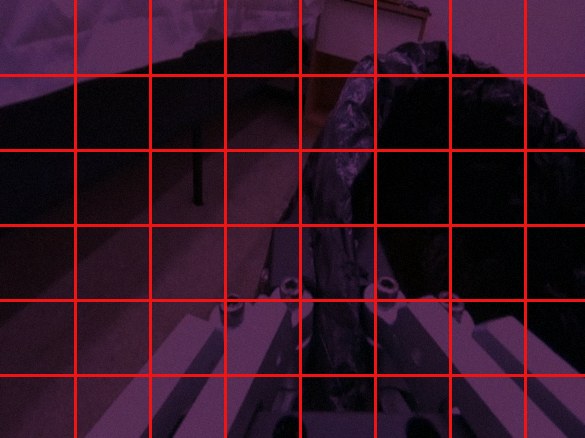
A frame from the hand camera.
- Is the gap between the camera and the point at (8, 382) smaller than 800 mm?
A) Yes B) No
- A
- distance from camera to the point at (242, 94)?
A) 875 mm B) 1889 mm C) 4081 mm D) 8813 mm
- A
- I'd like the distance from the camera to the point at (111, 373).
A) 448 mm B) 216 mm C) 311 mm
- A
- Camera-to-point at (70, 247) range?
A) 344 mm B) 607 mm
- B
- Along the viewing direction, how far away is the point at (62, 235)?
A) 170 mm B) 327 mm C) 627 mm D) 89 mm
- C
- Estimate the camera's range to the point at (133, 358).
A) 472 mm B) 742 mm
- A
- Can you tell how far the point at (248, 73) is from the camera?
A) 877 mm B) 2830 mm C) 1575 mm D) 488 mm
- A
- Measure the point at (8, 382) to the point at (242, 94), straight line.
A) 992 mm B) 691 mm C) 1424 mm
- B
